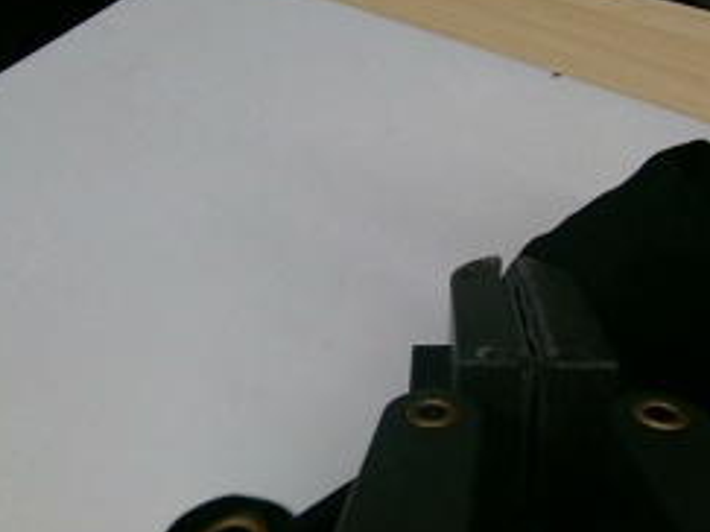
[INFO] pixel <547, 375> camera distance: 0.075 metres
[INFO] greater camera distance (pixel <334, 16>, pixel <512, 159>): pixel <334, 16>
[INFO] Distance (pixel <384, 238>, pixel <141, 349>): 0.073 metres
